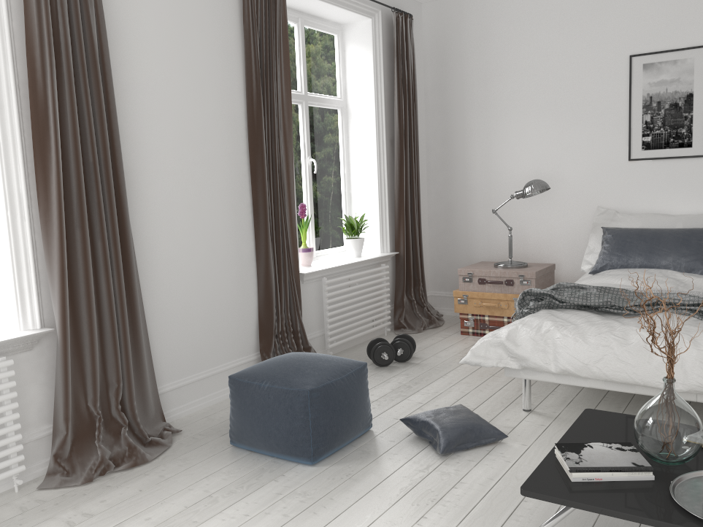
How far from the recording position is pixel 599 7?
201 inches

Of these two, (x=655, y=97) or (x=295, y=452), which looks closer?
(x=295, y=452)

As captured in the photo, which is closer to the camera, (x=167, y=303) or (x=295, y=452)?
(x=295, y=452)

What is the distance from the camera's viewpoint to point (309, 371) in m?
3.08

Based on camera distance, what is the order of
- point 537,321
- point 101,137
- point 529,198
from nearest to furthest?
point 101,137 < point 537,321 < point 529,198

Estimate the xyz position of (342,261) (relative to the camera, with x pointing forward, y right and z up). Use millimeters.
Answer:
(5054, -74, 14)

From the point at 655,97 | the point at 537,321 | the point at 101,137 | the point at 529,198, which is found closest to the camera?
the point at 101,137

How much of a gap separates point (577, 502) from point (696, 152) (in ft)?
12.6

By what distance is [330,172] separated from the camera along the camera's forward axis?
5.44 meters

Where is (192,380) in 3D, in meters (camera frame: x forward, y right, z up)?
(3.76, -0.92, -0.68)

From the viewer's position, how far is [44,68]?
287cm

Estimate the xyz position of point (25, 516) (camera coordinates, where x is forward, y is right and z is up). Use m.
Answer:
(2.62, -1.32, -1.02)

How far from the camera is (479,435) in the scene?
308 centimetres

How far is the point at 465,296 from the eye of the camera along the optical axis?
5267 mm

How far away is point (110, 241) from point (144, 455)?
1.03 meters

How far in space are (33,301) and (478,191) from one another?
157 inches

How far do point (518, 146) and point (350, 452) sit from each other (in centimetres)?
348

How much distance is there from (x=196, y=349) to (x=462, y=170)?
3168mm

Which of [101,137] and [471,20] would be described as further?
[471,20]

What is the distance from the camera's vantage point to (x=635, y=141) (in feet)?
16.6

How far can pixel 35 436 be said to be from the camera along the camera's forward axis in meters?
2.98

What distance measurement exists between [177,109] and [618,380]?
8.89 ft

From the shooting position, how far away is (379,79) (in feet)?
17.7
